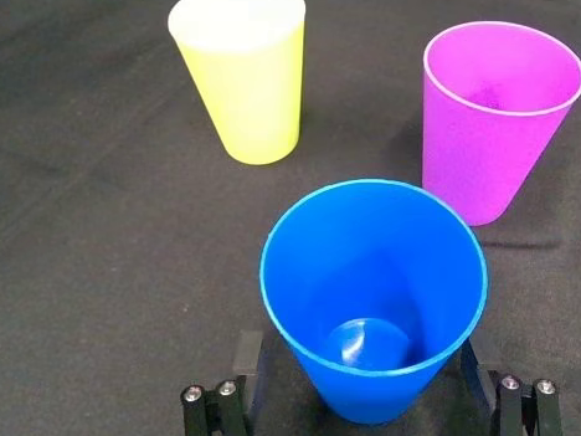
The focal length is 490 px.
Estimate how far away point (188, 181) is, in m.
0.270
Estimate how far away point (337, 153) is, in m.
0.280
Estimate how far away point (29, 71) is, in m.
0.341
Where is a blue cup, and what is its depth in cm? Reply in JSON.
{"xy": [371, 293], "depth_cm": 18.5}
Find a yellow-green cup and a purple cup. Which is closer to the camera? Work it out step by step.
Yellow-green cup: at (247, 68), depth ≈ 21.6 cm
Purple cup: at (495, 131), depth ≈ 18.3 cm
Depths: 18.3 < 21.6
Answer: purple cup
